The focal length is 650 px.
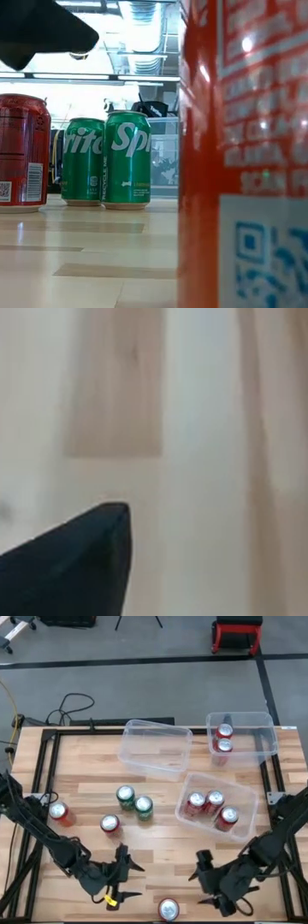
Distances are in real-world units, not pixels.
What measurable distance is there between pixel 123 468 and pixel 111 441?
0.01m

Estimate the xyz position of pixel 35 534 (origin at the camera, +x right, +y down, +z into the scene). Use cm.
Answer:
(-4.1, 2.5, 24.5)

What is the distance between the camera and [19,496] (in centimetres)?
25.5

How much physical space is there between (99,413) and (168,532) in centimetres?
6.4

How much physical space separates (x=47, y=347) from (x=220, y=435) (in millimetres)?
91

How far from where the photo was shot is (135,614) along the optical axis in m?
0.23

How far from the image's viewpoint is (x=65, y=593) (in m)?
0.08

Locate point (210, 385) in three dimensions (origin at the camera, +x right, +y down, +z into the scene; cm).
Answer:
(2.6, -3.4, 28.8)

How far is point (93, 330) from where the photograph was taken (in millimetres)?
310

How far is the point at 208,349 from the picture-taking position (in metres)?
0.30

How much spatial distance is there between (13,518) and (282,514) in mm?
99

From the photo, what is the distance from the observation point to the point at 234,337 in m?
0.31

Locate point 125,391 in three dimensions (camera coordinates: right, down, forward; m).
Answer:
(-0.011, -0.031, 0.287)

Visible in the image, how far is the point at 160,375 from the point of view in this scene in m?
0.29

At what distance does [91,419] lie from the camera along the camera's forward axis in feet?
0.91

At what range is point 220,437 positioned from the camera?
0.27 meters
